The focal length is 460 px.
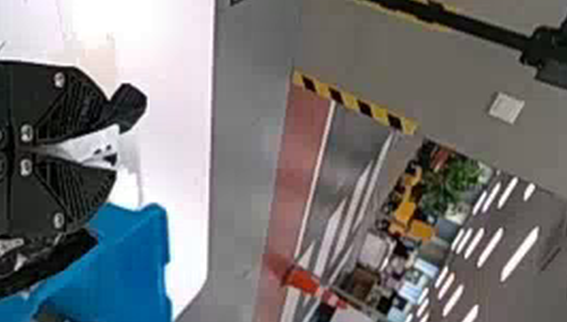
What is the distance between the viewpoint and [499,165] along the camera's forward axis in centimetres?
243.7

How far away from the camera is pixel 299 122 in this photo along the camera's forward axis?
3.366 metres

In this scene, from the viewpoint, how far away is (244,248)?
355.1 cm

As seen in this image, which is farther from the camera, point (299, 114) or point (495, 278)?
point (495, 278)

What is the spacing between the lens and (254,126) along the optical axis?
2751 mm

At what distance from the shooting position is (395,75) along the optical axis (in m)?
2.486

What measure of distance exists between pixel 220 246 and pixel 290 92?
3.738ft

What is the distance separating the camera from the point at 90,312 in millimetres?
580

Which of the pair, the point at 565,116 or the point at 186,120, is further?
the point at 565,116

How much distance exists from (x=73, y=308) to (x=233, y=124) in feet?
6.504

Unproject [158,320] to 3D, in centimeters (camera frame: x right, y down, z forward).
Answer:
(-17.2, 22.0, 63.1)

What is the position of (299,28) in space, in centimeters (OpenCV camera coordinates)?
(9.0, -76.3, 264.4)

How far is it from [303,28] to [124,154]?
2260 millimetres

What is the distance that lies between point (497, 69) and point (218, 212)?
1.731 metres

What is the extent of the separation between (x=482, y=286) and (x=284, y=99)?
229.42 inches

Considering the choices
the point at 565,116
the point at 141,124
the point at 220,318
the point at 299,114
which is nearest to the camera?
the point at 141,124

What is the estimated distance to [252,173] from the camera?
10.015 feet

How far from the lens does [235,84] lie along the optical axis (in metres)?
2.308

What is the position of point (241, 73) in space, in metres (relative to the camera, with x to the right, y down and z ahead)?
(-0.212, -0.444, 2.319)

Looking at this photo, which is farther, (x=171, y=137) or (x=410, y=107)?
(x=410, y=107)

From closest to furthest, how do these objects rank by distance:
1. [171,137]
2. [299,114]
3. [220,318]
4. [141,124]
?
[141,124] < [171,137] < [299,114] < [220,318]

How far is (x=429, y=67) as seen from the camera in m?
2.362

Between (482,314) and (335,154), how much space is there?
3.749 meters
